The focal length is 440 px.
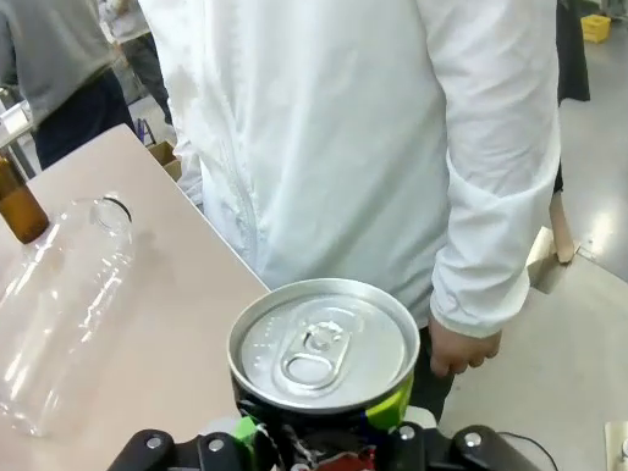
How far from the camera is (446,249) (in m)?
0.388

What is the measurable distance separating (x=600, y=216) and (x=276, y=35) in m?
1.624

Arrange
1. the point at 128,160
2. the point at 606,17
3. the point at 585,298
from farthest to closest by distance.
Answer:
the point at 606,17 → the point at 585,298 → the point at 128,160

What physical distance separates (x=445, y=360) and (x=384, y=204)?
0.182m

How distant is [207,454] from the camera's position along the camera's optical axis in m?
0.091

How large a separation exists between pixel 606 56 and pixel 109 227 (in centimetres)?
354.7

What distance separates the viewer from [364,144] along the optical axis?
13.20 inches

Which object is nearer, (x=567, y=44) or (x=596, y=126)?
(x=567, y=44)

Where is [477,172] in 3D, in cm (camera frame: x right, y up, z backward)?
(12.7, 5.0, -32.5)

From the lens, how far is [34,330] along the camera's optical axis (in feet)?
1.178

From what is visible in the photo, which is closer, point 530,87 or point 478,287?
point 530,87

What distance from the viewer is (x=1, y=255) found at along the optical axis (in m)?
0.514

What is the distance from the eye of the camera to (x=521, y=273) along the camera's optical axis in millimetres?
366

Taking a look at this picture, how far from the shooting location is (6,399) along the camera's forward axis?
295 mm

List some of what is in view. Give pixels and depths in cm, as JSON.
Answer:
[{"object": "can", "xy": [319, 352], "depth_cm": 10.8}]

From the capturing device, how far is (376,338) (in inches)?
4.32

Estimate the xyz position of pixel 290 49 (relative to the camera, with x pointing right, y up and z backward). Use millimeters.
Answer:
(-17, 134, -298)

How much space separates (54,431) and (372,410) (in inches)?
11.08
